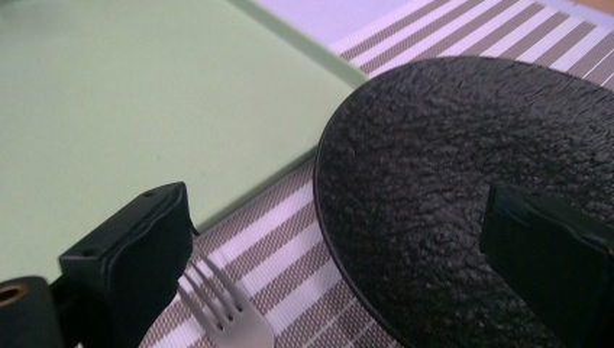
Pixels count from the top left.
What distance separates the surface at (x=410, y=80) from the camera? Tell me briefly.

The surface at (x=410, y=80) appears at a camera distance of 0.217 m.

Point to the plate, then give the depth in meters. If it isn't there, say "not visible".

(x=464, y=174), 0.186 m

